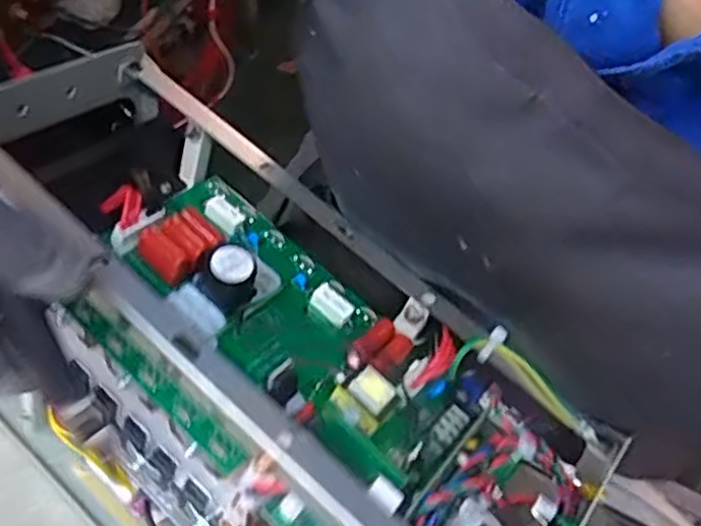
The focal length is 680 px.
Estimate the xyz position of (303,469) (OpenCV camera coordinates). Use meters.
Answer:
(-0.018, 0.079, 0.256)

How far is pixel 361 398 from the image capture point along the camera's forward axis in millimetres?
312

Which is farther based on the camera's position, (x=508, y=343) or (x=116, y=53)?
(x=116, y=53)

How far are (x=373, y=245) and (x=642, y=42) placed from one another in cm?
16.8

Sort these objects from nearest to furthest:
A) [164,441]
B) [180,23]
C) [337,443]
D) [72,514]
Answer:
[337,443] < [164,441] < [72,514] < [180,23]

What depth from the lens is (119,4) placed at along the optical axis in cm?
121.0

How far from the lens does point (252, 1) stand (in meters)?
1.482

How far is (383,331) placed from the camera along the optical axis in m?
0.342

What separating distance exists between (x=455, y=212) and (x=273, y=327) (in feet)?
0.412

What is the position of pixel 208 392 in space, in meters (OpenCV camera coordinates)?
(-0.057, 0.051, 0.265)

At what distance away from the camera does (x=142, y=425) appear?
35.4cm

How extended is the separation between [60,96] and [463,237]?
0.233m

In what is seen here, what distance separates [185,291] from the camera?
12.94 inches

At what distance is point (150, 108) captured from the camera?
0.412 metres

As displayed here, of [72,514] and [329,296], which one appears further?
[72,514]

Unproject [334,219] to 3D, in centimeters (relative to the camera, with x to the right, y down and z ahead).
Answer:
(-0.9, -2.3, 35.3)

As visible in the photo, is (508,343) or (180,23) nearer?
(508,343)

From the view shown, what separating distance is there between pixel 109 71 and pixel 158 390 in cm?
18.7

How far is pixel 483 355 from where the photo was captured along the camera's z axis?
322 mm

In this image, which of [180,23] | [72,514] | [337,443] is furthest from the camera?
[180,23]

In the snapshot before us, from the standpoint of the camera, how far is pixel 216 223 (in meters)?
0.365

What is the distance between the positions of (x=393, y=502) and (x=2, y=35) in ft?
3.759

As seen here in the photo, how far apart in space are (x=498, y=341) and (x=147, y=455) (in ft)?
0.633
